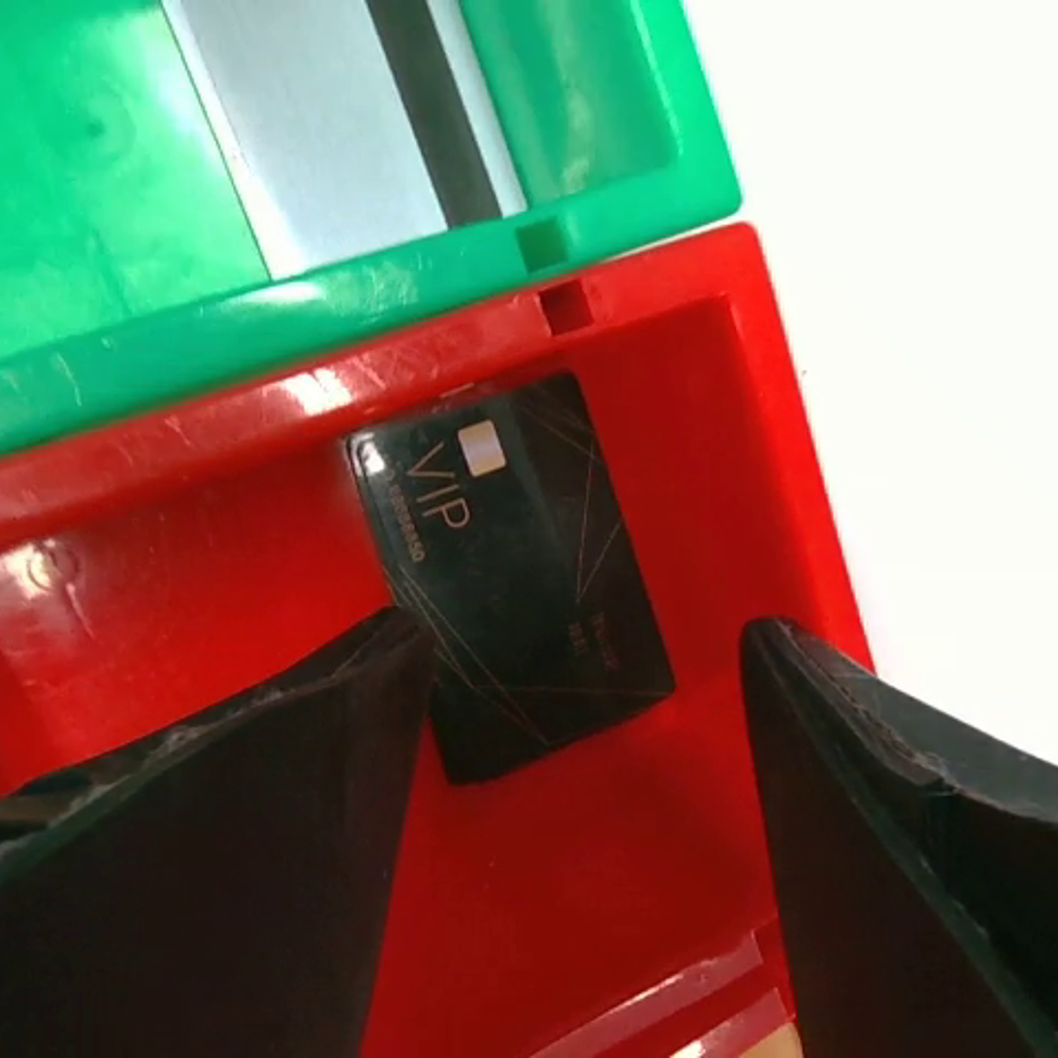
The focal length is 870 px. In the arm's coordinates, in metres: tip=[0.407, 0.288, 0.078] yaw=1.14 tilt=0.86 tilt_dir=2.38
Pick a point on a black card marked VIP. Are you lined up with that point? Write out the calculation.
Black card marked VIP: at (488, 497)
Spot straight below the gripper: (504, 586)
Error right in the image ≈ -0.004 m
Error up in the image ≈ 0.020 m
Image right, in the arm's axes = (cos(yaw), sin(yaw)) = (cos(1.14), sin(1.14)) = (0.418, 0.909)
Image up, in the arm's axes = (-sin(yaw), cos(yaw)) = (-0.909, 0.418)
Move = error right × image right + error up × image up = -0.004 × (0.418, 0.909) + 0.020 × (-0.909, 0.418) = (-0.020, 0.005) m
New position = tip + move = (0.407, 0.288) + (-0.020, 0.005) = (0.387, 0.293) m
Distance to move = √((-0.020)² + 0.005²) = 0.021 m
Lined up (within 0.02 m)? 0.021 ≥ 0.02, so no
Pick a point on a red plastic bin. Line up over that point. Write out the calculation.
Red plastic bin: at (102, 583)
Spot straight below the gripper: (504, 586)
Error right in the image ≈ -0.084 m
Error up in the image ≈ 0.003 m
Image right, in the arm's axes = (cos(yaw), sin(yaw)) = (cos(1.14), sin(1.14)) = (0.418, 0.909)
Image up, in the arm's axes = (-sin(yaw), cos(yaw)) = (-0.909, 0.418)
Move = error right × image right + error up × image up = -0.084 × (0.418, 0.909) + 0.003 × (-0.909, 0.418) = (-0.038, -0.075) m
New position = tip + move = (0.407, 0.288) + (-0.038, -0.075) = (0.369, 0.213) m
Distance to move = √((-0.038)² + (-0.075)²) = 0.084 m
Lined up before the move (within 0.02 m)? 0.084 ≥ 0.02, so no
